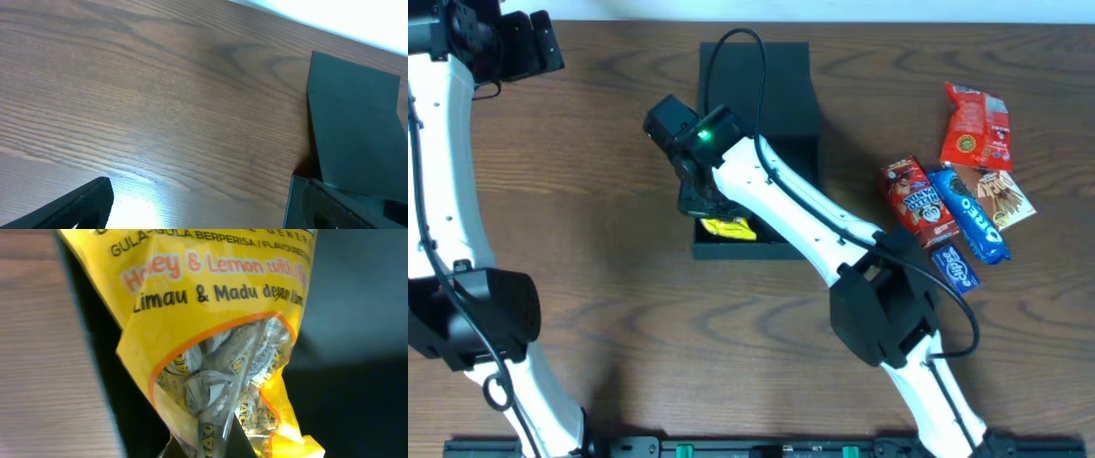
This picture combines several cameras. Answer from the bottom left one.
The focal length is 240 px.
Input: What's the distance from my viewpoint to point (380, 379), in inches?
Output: Approximately 7 inches
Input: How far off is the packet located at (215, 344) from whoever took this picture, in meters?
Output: Approximately 0.08 meters
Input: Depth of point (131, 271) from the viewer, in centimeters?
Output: Approximately 8 centimeters
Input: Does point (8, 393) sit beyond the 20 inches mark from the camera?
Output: No
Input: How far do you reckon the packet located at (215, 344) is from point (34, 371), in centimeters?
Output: Approximately 17 centimeters
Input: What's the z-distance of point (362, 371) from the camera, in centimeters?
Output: Approximately 17 centimeters
